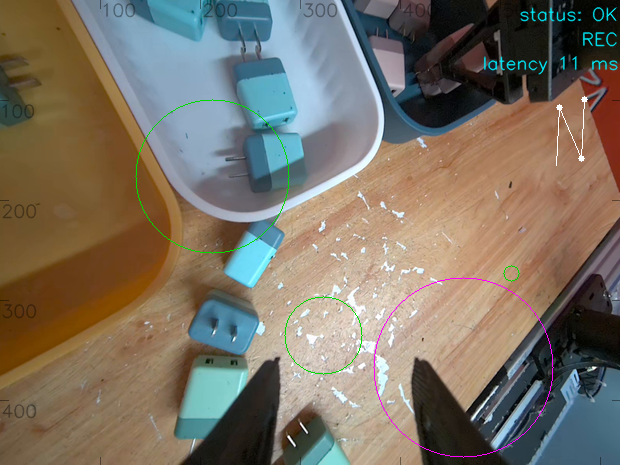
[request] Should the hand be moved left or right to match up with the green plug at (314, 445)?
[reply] Left
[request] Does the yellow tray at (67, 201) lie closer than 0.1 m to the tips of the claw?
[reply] No
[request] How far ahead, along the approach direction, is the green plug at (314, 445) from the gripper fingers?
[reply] 0.052 m
